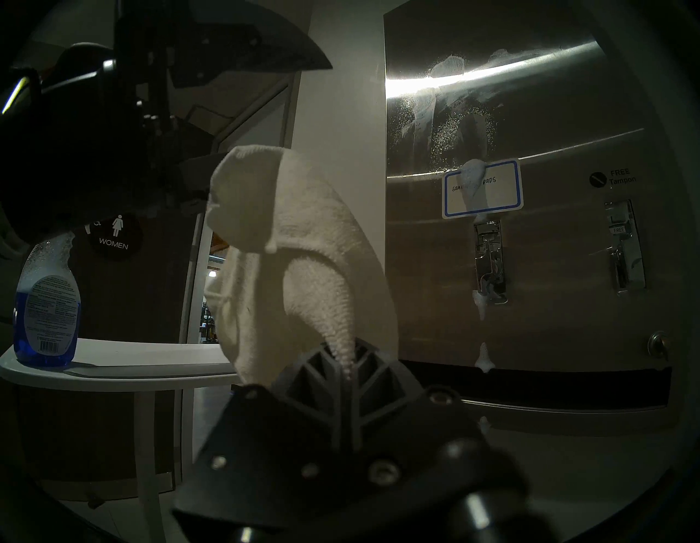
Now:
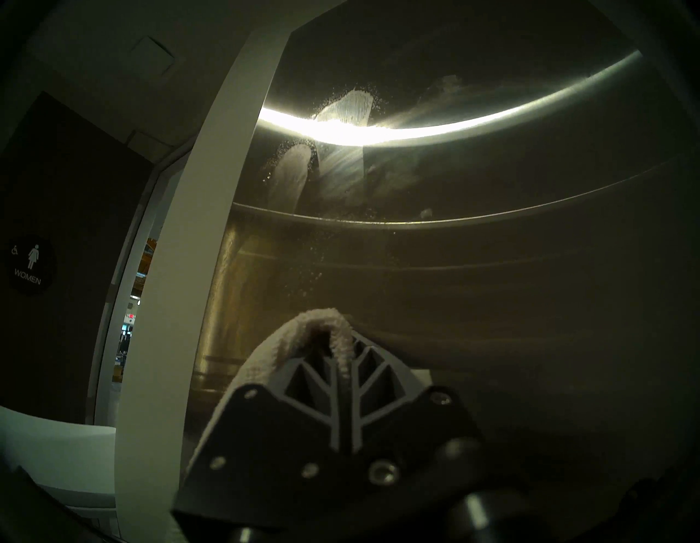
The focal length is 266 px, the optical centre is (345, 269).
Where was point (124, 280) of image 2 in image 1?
[203, 240]
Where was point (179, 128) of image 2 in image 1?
[236, 100]
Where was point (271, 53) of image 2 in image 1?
[350, 26]
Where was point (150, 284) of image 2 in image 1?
hidden
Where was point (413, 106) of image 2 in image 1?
[486, 64]
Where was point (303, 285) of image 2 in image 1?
[449, 142]
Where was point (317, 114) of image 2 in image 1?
[432, 69]
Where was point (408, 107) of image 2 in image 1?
[484, 64]
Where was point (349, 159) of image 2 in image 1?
[459, 89]
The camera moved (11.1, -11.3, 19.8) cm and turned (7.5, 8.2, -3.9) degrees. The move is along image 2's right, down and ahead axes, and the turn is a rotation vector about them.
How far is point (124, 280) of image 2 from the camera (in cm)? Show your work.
Match in image 1: (203, 240)
Lens distortion: too large to triangulate
Estimated depth ≈ 142.2 cm
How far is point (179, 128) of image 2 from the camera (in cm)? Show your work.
Match in image 1: (236, 100)
Lens distortion: too large to triangulate
Estimated depth ≈ 141.0 cm
